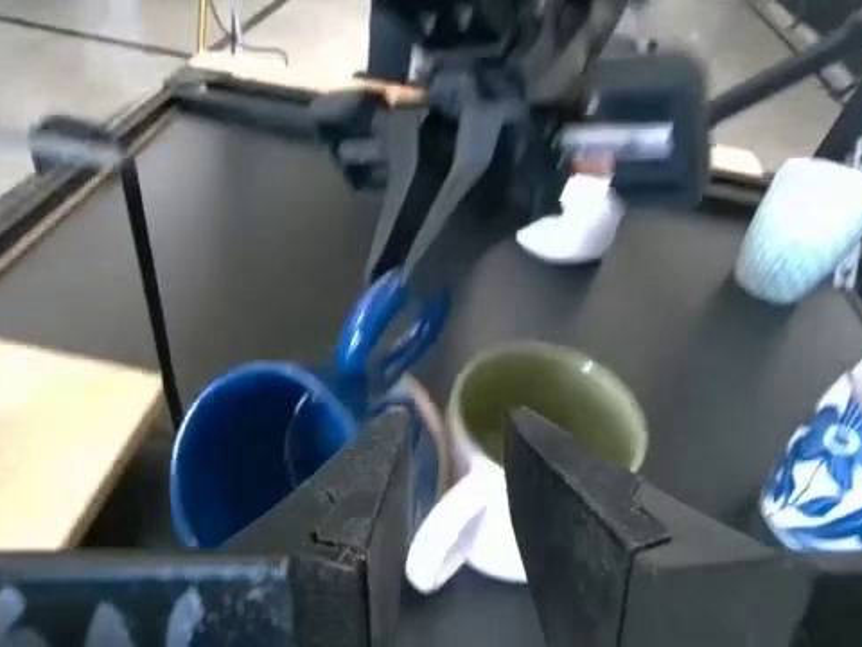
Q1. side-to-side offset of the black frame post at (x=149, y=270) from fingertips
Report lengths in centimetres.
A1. left: 13.5

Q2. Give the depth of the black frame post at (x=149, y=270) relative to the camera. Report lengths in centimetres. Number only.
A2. 28.2

